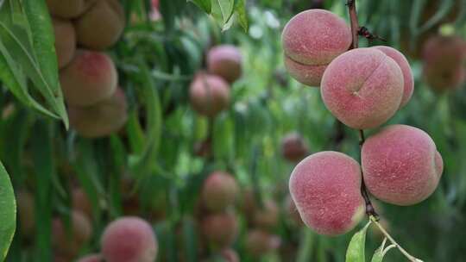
**How far off is the spot at pixel (305, 78) from whoever took this picture?**
approximately 106.2 centimeters

**So how far away from us is the red blushed peach at (401, 165) in this picture?**
approximately 98.8 centimeters

**What's the camera's distance to the spot at pixel (352, 72)?**
approximately 98.6 centimeters

**i need the depth for the peach at (328, 192)**
approximately 98.9 centimeters

**How far does the spot at pixel (34, 18) lie from the point of view of this shot?**
approximately 111.9 centimeters

**How far away from the viewer does the peach cluster at (362, 109) sit?**
approximately 99.1 centimeters

**is the spot at pixel (28, 76) further away than 58 centimeters from cam
Reply YES or NO.**
YES

